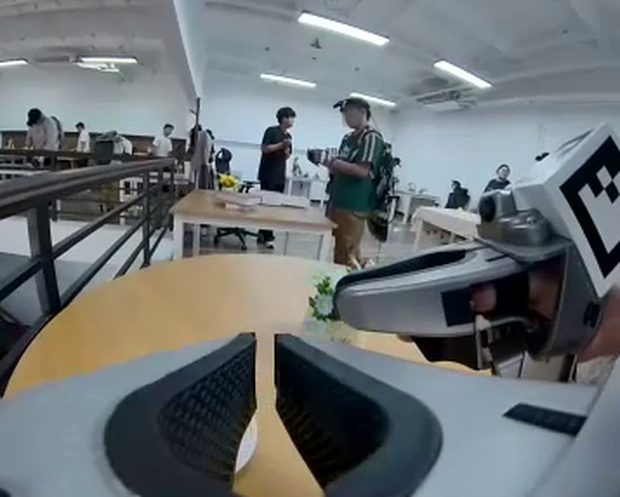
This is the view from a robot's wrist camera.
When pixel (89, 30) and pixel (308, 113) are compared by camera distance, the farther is pixel (308, 113).
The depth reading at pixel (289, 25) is 344 centimetres.
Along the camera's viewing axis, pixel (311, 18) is 240 centimetres out.
